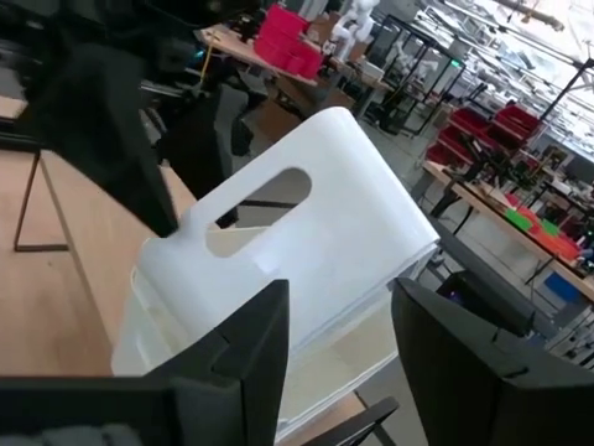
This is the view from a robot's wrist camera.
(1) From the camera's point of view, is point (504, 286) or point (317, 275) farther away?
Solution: Point (504, 286).
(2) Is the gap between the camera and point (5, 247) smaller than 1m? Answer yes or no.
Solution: Yes.
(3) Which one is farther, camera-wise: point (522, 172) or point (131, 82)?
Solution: Point (522, 172).
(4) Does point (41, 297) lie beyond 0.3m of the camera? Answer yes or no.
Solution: Yes.
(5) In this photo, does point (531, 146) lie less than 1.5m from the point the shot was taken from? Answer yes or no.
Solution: No.
